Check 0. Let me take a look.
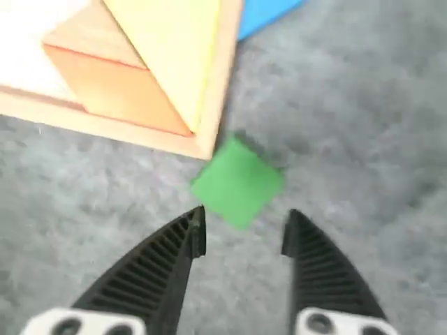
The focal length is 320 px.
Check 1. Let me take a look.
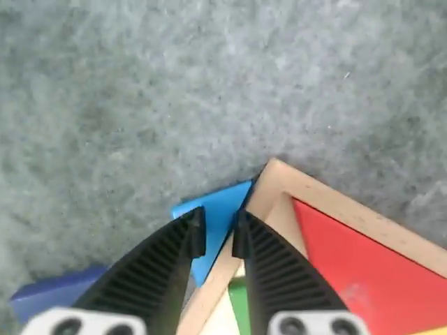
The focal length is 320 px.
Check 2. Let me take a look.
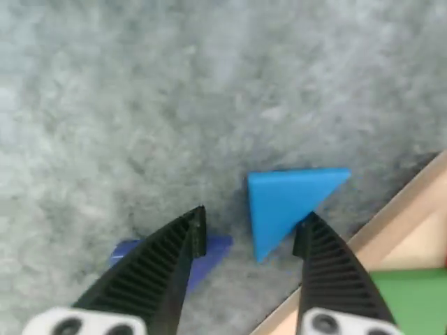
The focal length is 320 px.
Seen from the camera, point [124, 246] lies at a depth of 13.7 cm.
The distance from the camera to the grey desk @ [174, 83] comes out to 11.8 cm.
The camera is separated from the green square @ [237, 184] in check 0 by 16.0 cm.
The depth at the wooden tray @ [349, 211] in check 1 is 12.2 cm.
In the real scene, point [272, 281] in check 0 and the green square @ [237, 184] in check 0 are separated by 6.9 cm, point to point.
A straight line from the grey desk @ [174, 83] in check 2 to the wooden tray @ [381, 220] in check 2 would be 9.4 cm long.
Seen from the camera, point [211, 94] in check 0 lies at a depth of 14.7 cm.
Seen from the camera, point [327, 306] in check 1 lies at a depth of 8.1 cm.
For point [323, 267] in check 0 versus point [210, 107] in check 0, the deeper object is point [210, 107] in check 0.
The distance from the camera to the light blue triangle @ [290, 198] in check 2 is 12.0 cm.
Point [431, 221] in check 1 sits 12.7 cm from the camera.
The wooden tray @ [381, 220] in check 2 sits 12.3 cm from the camera.
